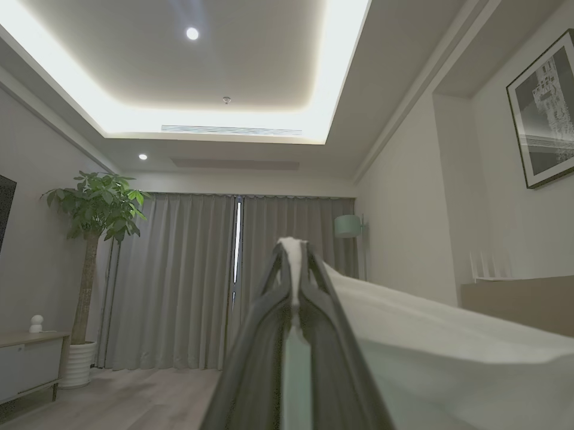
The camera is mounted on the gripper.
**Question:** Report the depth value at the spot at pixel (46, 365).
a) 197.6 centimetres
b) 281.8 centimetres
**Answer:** a

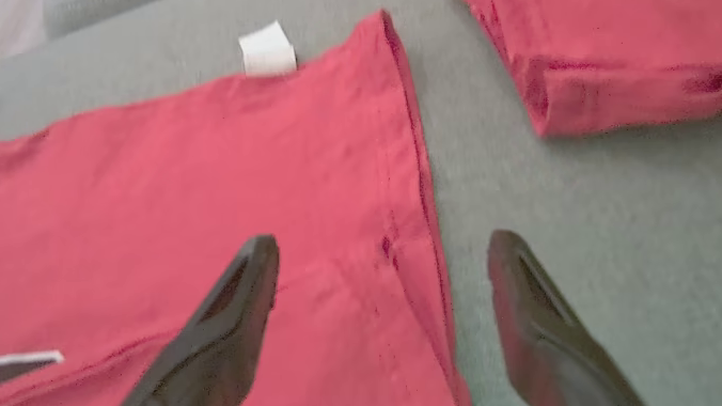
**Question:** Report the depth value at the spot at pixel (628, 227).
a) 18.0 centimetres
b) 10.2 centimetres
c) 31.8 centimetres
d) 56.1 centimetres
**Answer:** a

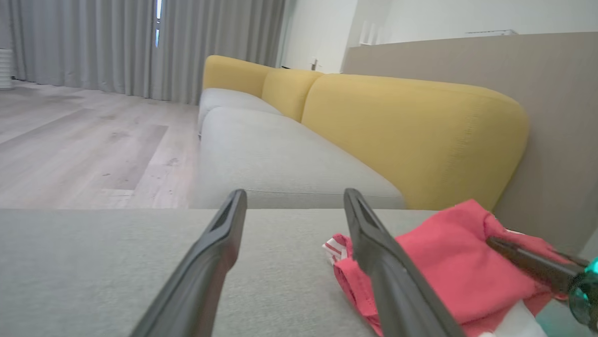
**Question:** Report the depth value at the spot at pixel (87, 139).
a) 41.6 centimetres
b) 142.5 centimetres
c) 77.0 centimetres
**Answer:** b

